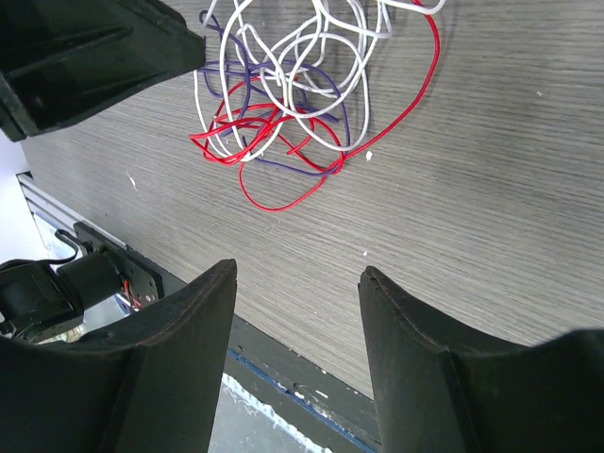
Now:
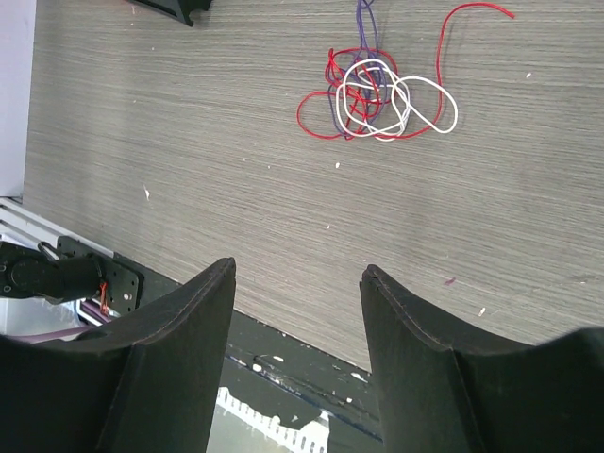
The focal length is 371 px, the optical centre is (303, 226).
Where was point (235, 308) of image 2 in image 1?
[261, 328]
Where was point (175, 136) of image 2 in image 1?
[136, 105]
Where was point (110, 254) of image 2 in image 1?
[123, 246]
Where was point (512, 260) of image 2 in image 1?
out of view
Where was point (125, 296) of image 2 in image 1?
[148, 298]
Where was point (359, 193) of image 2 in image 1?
[412, 208]
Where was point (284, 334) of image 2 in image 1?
[324, 371]
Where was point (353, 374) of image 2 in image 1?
hidden
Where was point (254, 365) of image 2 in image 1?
[295, 392]
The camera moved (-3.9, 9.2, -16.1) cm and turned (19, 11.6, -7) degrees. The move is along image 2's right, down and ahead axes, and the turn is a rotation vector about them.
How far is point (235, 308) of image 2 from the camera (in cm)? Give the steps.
Same point in image 1: (261, 328)
Lens distortion: small
Corrected for the turn = (261, 328) rotated by (-19, -11.6, 7) degrees = (143, 477)
Parallax in y = 477 - 308 = 169 px
Pixels from centre = 477 - 226 = 251 px
Depth = (focal length * move down - pixels from centre * move ahead) / parallax = (371 * 9.2 - 251 * (-16.1)) / 169 = (3413.2 - (-4041.1)) / 169 = 7454.3 / 169 = 44.1 cm
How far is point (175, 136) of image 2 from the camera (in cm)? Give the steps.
Same point in image 1: (136, 105)
Lens distortion: small
Corrected for the turn = (136, 105) rotated by (-19, -11.6, 7) degrees = (60, 201)
Parallax in x = 60 - 175 = -115 px
Pixels from centre = 60 - 303 = -243 px
Depth = (focal length * move right - pixels from centre * move ahead) / parallax = (371 * (-3.9) - (-243) * (-16.1)) / (-115) = (-1446.9 - 3912.3) / (-115) = -5359.2 / (-115) = 46.6 cm
